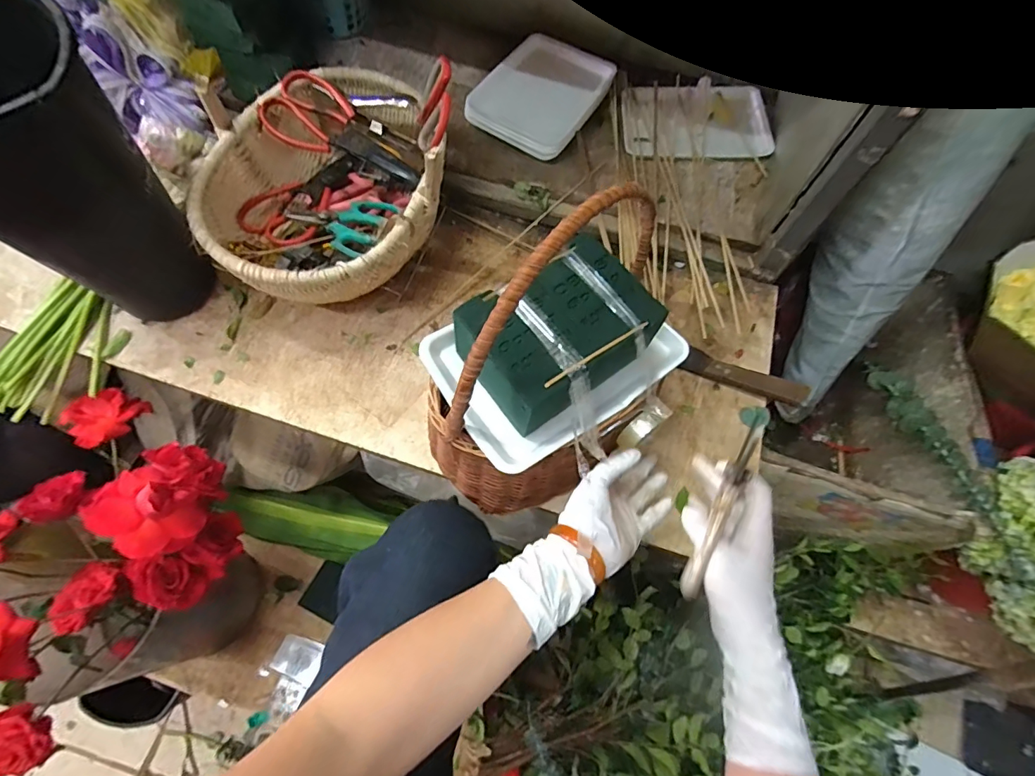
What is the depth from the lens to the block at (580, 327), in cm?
42.7
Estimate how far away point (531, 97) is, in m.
0.752
